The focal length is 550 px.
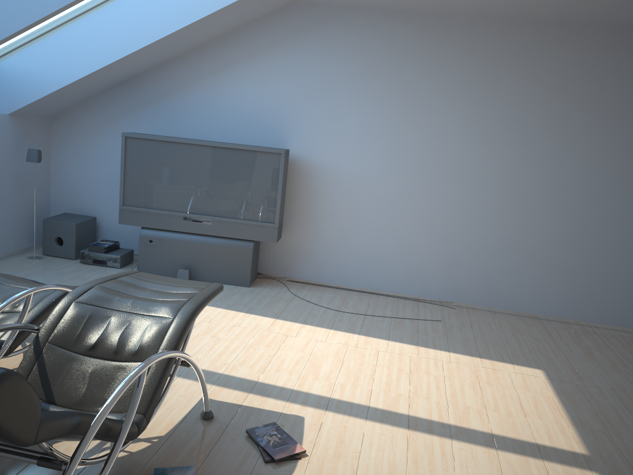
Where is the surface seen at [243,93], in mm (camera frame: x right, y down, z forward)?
(-781, -1539, 5845)

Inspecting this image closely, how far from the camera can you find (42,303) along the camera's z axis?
3.20 m

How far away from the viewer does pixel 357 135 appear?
5.71 meters

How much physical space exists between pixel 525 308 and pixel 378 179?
2.04 m

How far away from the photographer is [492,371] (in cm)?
421

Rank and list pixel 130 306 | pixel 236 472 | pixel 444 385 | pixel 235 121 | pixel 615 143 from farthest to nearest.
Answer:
pixel 235 121 → pixel 615 143 → pixel 444 385 → pixel 130 306 → pixel 236 472

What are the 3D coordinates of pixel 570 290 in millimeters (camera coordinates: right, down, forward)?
(2591, 538, 5585)

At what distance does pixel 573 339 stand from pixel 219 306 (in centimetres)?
333

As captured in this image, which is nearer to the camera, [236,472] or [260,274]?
[236,472]

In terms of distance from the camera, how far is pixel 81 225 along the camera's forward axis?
606 cm

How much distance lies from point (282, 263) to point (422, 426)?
10.2 feet

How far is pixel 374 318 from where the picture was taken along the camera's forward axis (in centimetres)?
514

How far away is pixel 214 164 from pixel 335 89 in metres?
1.47

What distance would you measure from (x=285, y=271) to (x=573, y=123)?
330 cm

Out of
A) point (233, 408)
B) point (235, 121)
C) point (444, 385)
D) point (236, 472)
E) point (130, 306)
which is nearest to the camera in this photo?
point (236, 472)

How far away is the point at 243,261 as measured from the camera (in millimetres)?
5667

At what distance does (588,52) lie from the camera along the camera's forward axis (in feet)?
17.0

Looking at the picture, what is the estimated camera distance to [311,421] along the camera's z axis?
3.21 metres

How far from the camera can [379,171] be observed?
573cm

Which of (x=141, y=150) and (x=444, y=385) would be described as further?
(x=141, y=150)

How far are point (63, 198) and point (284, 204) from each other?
266 cm

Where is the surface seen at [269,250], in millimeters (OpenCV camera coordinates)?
(-518, 141, 6089)
